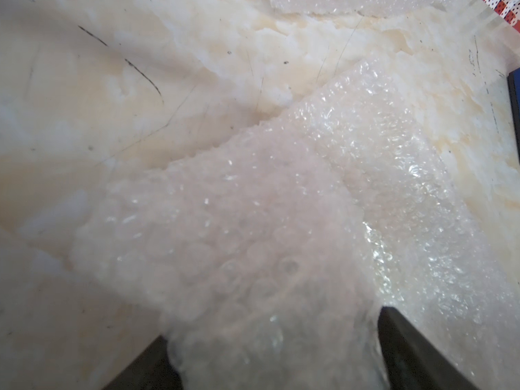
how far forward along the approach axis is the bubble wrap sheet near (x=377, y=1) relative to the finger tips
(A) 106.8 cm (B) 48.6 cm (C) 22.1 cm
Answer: (C) 22.1 cm
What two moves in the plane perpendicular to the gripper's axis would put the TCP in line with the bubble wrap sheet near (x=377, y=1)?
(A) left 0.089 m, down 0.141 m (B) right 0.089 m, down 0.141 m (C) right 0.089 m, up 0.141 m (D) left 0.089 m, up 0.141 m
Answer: (C) right 0.089 m, up 0.141 m
